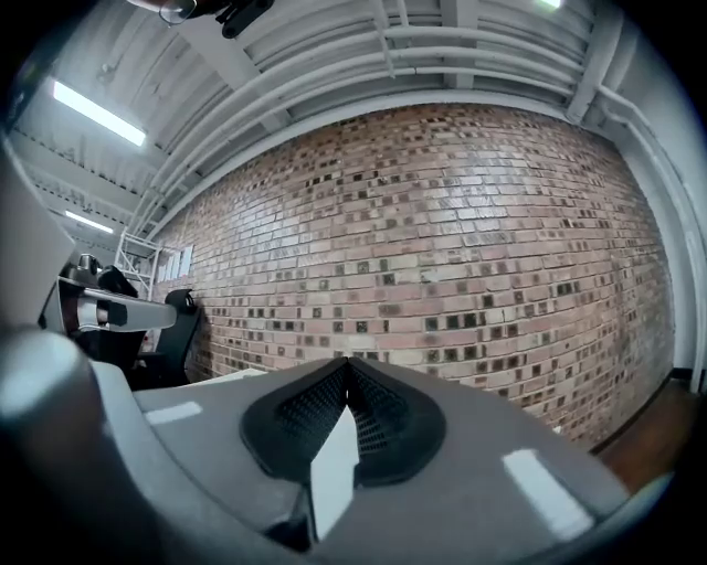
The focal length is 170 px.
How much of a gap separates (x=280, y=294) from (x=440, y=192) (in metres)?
0.841

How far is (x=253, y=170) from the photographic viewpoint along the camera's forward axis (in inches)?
41.38

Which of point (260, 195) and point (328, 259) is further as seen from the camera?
point (260, 195)

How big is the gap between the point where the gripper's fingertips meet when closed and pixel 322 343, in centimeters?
58.0

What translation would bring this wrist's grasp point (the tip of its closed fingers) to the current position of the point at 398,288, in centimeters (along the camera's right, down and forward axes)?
(17.4, -1.4, 48.7)

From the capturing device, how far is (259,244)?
2.772ft

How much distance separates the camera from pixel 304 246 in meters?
0.749

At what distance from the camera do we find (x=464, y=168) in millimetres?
600

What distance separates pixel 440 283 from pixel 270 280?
0.747 m

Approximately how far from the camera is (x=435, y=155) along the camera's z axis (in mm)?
652

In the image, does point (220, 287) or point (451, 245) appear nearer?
point (451, 245)

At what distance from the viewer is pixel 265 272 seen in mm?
790

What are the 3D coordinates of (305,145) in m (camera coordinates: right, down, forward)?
(-0.315, -0.898, 0.931)

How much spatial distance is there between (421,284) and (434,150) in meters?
0.679

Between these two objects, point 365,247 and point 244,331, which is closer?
point 365,247

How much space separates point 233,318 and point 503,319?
1.240m

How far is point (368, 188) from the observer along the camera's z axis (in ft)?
2.347

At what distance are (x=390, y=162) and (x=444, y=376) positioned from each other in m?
0.944

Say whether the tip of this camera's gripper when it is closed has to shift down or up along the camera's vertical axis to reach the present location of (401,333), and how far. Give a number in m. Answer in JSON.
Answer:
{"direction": "down", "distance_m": 0.144}

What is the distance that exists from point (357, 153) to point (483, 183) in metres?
0.643

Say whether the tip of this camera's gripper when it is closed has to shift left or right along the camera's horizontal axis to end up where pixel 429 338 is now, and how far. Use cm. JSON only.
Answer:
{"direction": "right", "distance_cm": 27.3}

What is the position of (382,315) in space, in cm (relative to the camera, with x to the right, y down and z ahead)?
(11.1, 13.5, 59.1)

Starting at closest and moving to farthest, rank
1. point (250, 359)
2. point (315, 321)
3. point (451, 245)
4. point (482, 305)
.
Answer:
point (482, 305) → point (451, 245) → point (315, 321) → point (250, 359)

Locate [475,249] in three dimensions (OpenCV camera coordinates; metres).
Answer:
(0.459, -0.104, 0.535)

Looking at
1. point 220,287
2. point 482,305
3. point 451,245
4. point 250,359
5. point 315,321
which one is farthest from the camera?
point 220,287

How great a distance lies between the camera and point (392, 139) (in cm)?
74.0

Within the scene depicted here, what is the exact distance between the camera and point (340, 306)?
0.644m
